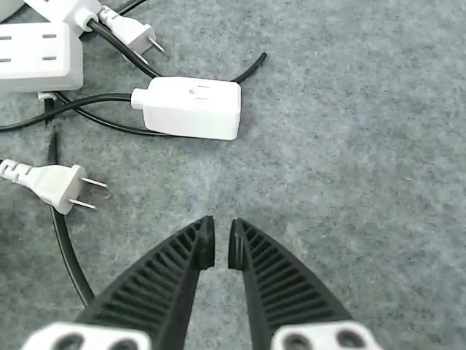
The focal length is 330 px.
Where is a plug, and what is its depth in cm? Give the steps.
Position in the image: (190, 107)
Opposite edges: (131, 102), (240, 111)
Size in the image = √((240 − 131)² + (111 − 102)²) = 109 px
True size ≈ 5.7 cm
Distance = focal length × true size ÷ size in the image = 330 × 5.7 ÷ 109 = 17.3 cm
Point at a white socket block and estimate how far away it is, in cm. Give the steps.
Position in the image: (41, 54)
Opposite edges: (41, 22), (41, 90)
Size in the image = 90 − 22 = 68 px
True size ≈ 3.4 cm
Distance = focal length × true size ÷ size in the image = 330 × 3.4 ÷ 68 = 16.5 cm
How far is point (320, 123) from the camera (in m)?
0.19
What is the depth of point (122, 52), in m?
0.19
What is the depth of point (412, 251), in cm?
16.9
